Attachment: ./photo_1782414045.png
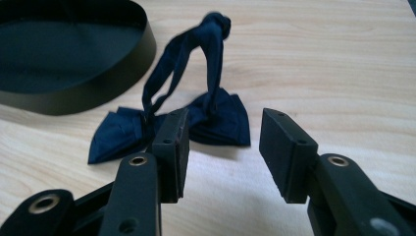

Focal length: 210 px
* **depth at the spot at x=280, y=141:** 8.3 cm
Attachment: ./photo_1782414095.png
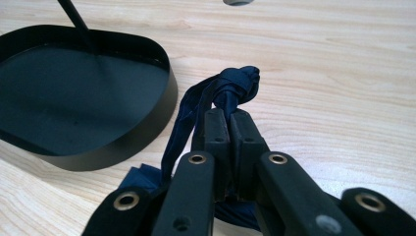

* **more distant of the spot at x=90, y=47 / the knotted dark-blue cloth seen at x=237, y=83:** the spot at x=90, y=47
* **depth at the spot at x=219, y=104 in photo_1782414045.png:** 16.1 cm
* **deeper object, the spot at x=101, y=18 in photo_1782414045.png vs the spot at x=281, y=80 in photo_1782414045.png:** the spot at x=101, y=18 in photo_1782414045.png
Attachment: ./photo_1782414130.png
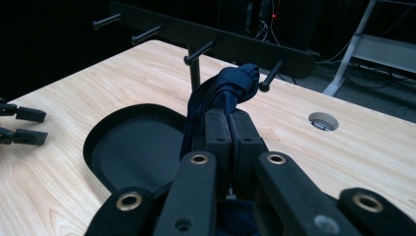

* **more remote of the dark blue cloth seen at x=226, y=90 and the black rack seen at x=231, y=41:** the black rack
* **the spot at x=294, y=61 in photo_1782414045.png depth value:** 19.7 cm
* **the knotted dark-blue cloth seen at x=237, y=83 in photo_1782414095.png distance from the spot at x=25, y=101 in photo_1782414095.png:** 26.3 cm
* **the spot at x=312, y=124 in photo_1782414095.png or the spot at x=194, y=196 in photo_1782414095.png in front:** the spot at x=194, y=196 in photo_1782414095.png
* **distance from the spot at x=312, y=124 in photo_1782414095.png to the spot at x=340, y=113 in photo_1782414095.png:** 2.7 cm
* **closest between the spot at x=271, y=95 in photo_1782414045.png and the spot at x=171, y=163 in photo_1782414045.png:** the spot at x=171, y=163 in photo_1782414045.png
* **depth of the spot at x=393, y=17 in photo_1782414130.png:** 130.6 cm
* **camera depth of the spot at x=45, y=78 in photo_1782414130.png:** 87.8 cm
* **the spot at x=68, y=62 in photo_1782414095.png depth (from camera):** 28.1 cm
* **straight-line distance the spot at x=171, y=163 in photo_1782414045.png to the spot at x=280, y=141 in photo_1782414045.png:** 4.2 cm
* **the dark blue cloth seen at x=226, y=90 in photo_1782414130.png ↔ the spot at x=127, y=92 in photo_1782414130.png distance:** 40.0 cm
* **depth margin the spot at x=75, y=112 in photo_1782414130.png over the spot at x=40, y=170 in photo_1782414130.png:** 10.0 cm
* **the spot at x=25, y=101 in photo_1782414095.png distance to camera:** 24.6 cm
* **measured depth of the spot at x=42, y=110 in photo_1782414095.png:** 23.2 cm
